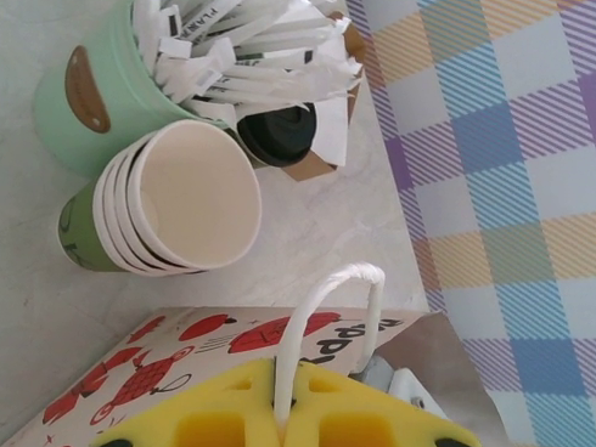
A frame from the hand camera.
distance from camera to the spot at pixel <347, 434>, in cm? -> approximately 7 centimetres
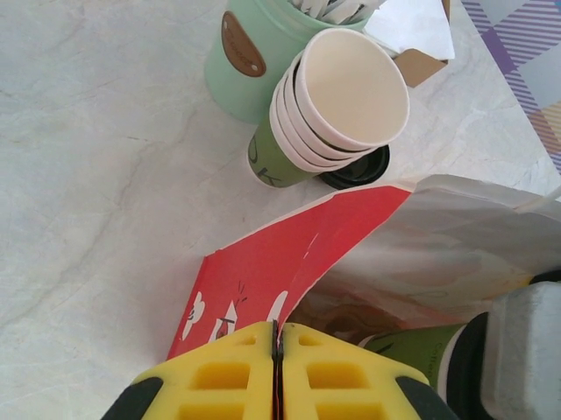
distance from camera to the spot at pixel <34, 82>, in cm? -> approximately 30 centimetres
